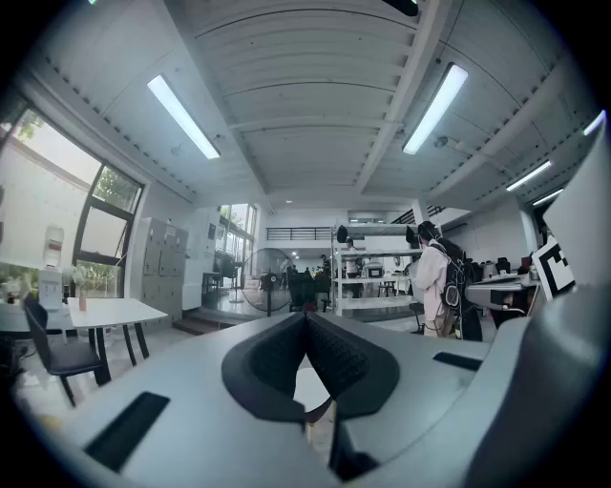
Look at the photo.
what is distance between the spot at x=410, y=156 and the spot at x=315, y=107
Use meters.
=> 1.87 meters
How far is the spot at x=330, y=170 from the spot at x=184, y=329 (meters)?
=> 4.14 meters
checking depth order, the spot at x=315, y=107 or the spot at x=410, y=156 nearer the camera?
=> the spot at x=315, y=107
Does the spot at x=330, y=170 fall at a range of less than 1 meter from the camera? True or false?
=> false
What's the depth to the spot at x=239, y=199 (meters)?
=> 3.27 meters
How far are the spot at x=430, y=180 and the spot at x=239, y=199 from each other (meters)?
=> 4.53 meters
